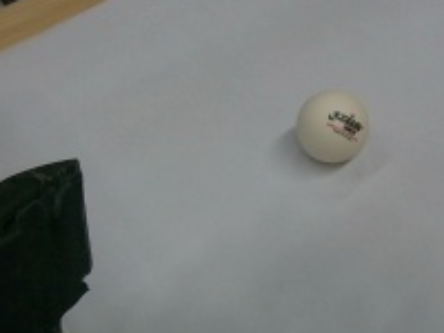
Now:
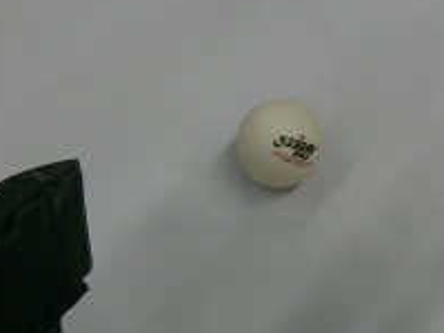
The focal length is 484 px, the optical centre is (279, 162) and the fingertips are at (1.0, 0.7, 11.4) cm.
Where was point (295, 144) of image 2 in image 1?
[346, 119]
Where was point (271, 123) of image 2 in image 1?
[327, 103]
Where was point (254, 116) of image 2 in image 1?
[313, 100]
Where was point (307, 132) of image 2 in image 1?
[356, 112]
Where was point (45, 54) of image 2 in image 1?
[141, 57]
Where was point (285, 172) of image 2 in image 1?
[335, 145]
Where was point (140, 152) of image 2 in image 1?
[211, 132]
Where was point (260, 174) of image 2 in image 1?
[315, 148]
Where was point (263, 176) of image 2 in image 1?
[316, 150]
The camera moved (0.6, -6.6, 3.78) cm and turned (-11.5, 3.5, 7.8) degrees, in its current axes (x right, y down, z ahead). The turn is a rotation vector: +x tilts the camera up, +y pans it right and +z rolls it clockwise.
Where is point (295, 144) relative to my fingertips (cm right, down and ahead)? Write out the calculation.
In image 1: (346, 119)
Lens distortion: small
Without the rotation = (346, 119) rotated by (11.5, -3.5, -7.8) degrees = (305, 12)
Shift in y = 12 - 144 = -132 px
Pixels from centre = 12 - 162 = -150 px
Depth = (focal length · move down - pixels from centre · move ahead) / shift = (484 · (-6.6) - (-150) · 3.78) / (-132) = (-3194.4 - (-567)) / (-132) = -2627.4 / (-132) = 19.9 cm
Right of the camera = (x - centre x) · depth / focal length = (295 - 279) · 19.9 / 484 = 0.7 cm
Down from the camera = (y - centre y) · depth / focal length = (144 - 162) · 19.9 / 484 = -0.7 cm
Offset = (right, down, depth) - fingertips = (0.7, -0.7, 19.9) - (1.0, 0.7, 11.4) = (-0.3, -1.4, 8.5) cm
Between the fingers? no
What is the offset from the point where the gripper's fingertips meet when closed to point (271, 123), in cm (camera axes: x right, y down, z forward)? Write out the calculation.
In image 1: (327, 103)
Lens distortion: small
Without the rotation = (327, 103) rotated by (11.5, -3.5, -7.8) degrees = (283, -3)
Shift in y = -3 - 123 = -126 px
Pixels from centre = -3 - 162 = -165 px
Depth = (focal length · move down - pixels from centre · move ahead) / shift = (484 · (-6.6) - (-165) · 3.78) / (-126) = (-3194.4 - (-623.7)) / (-126) = -2570.7 / (-126) = 20.4 cm
Right of the camera = (x - centre x) · depth / focal length = (271 - 279) · 20.4 / 484 = -0.3 cm
Down from the camera = (y - centre y) · depth / focal length = (123 - 162) · 20.4 / 484 = -1.6 cm
Offset = (right, down, depth) - fingertips = (-0.3, -1.6, 20.4) - (1.0, 0.7, 11.4) = (-1.3, -2.3, 9.0) cm
Between the fingers? no
